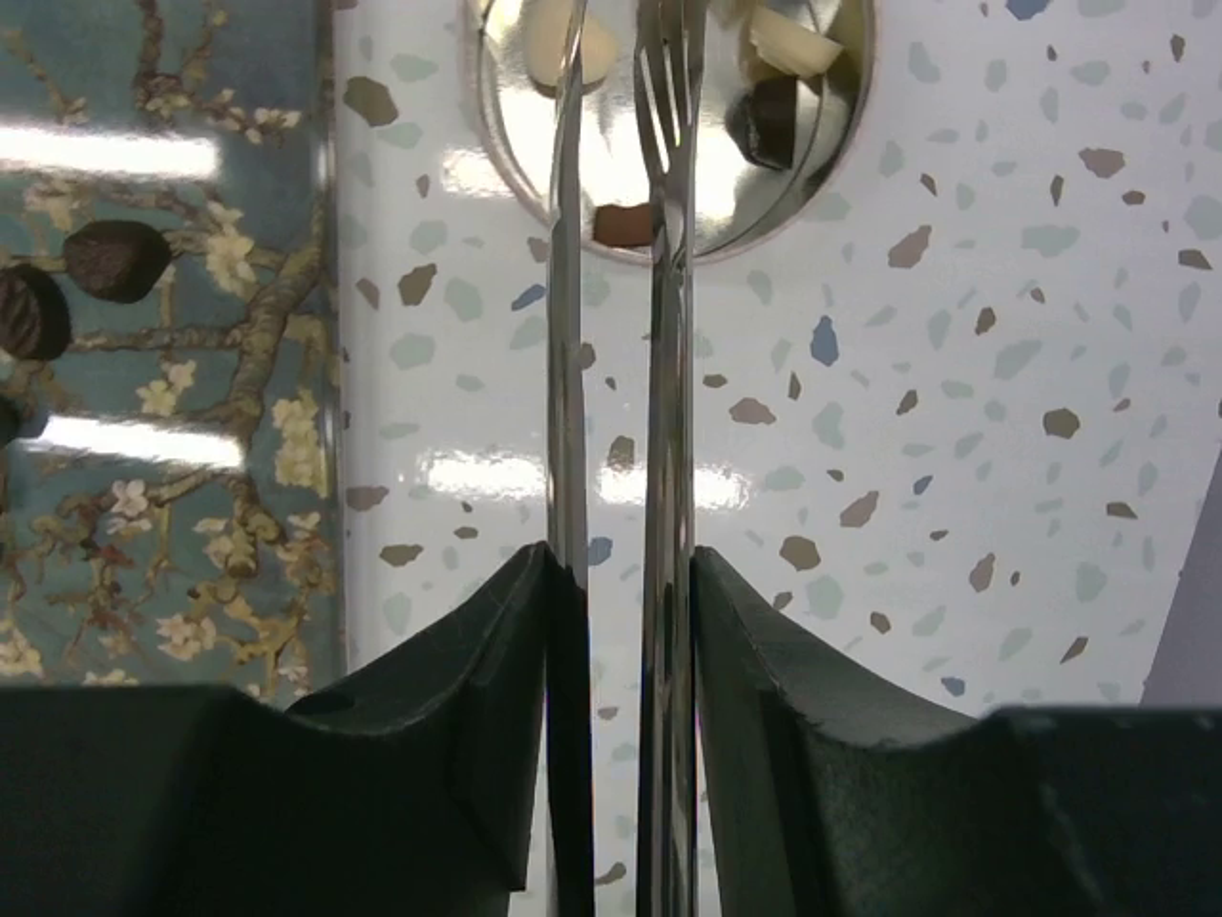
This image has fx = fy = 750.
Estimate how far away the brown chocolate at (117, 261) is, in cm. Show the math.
True size ≈ 3.0 cm
Edges: (117, 220), (117, 300)
Apparent size = 300 − 220 = 80 px
Distance from the camera = focal length × true size / apparent size = 750 × 3.0 / 80 = 28.1 cm
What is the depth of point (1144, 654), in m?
0.392
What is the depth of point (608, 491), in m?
0.341
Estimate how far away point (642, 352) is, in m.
0.326
